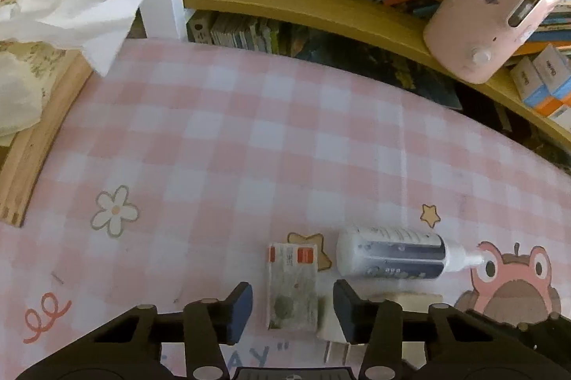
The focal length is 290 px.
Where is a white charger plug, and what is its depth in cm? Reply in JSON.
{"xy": [328, 325], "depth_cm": 16.7}
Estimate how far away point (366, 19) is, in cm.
23.8
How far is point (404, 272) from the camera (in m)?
0.178
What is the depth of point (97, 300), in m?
0.164
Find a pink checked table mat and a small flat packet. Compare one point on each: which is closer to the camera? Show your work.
Pink checked table mat: at (223, 134), depth ≈ 21.6 cm
Small flat packet: at (292, 286), depth ≈ 17.6 cm
Depths: 17.6 < 21.6
Answer: small flat packet
